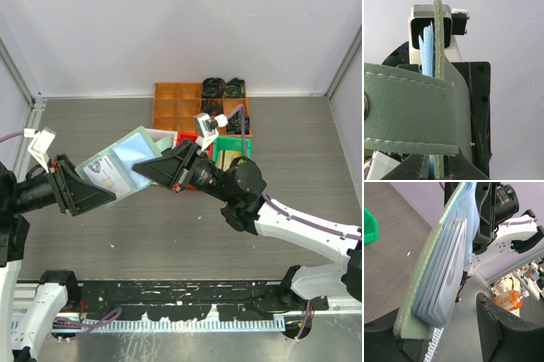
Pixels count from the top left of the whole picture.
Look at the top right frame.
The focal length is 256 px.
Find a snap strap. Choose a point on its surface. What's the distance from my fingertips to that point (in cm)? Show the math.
Where the fingertips would meet: pixel (436, 142), depth ≈ 14.9 cm
Snap strap: pixel (395, 114), depth ≈ 8.5 cm
Ahead = object depth − fingertip depth = 8.5 − 14.9 = -6.4 cm
Right of the fingertips ≈ -1.2 cm
Down from the fingertips ≈ -1.7 cm
Straight-line distance = √(ahead² + right² + down²) = √((-6.4)² + (-1.2)² + (-1.7)²) = 6.7 cm
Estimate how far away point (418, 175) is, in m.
0.09
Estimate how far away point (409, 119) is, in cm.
8.7
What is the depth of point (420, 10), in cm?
25.3
